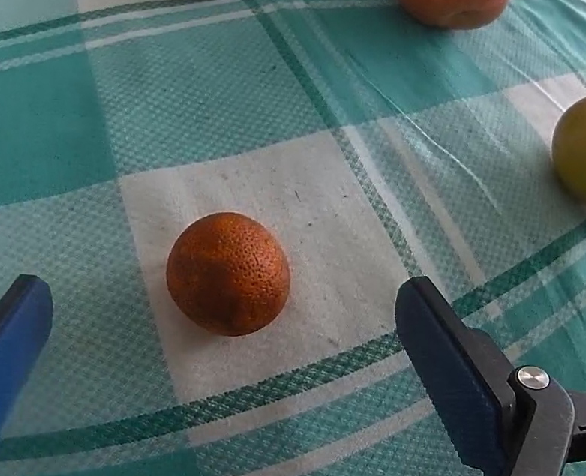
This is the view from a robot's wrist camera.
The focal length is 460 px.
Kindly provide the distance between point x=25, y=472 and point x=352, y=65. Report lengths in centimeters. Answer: Roughly 19.1 cm.
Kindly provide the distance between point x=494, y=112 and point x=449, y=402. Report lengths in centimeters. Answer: Roughly 14.7 cm.
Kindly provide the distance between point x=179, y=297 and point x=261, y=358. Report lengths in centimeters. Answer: Roughly 3.0 cm.
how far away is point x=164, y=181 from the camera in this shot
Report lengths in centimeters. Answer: 14.5 cm or so.
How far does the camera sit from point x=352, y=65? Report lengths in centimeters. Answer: Approximately 18.9 cm.
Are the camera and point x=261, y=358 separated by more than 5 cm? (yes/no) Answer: yes
